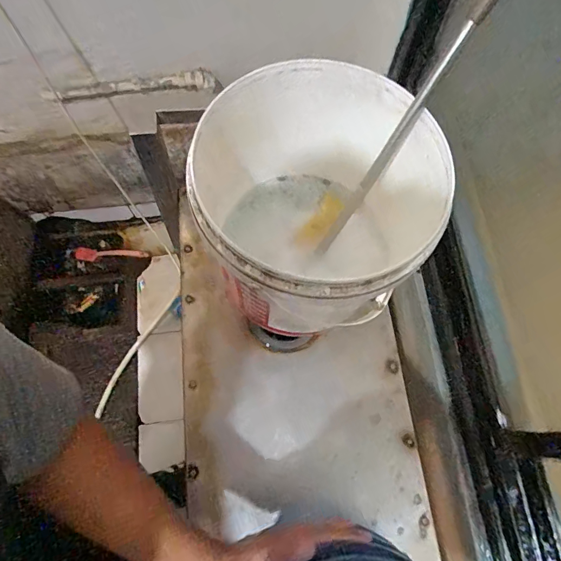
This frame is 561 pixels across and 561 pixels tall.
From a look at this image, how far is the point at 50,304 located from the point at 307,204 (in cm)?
122.6

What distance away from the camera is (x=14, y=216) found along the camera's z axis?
1.30 m

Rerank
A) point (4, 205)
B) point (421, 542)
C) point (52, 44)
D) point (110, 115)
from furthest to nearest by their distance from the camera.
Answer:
point (4, 205), point (110, 115), point (52, 44), point (421, 542)

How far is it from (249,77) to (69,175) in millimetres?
959

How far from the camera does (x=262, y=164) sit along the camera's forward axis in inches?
26.62

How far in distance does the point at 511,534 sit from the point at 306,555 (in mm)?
375

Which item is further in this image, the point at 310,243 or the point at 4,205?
the point at 4,205

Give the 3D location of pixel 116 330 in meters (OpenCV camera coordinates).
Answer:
(-0.543, 0.164, 1.358)

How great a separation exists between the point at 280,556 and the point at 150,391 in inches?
40.38

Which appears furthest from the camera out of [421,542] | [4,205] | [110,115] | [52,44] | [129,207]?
[129,207]

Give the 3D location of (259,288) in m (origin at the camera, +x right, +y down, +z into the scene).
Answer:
(-0.023, 0.009, 0.449)

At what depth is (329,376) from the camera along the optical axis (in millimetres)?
722

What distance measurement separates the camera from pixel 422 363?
2.463 ft

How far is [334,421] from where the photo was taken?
69.5 cm

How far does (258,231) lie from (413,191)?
0.28 meters

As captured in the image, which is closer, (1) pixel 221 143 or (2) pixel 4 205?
(1) pixel 221 143

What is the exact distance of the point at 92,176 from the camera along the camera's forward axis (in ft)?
4.20

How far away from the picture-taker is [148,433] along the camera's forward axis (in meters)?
1.30

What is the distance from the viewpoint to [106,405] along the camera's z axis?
130.3cm

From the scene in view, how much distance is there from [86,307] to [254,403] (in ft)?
3.51

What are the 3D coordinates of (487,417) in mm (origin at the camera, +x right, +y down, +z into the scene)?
(331, 218, 656)

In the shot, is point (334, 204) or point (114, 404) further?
point (114, 404)

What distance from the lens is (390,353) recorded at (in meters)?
0.70
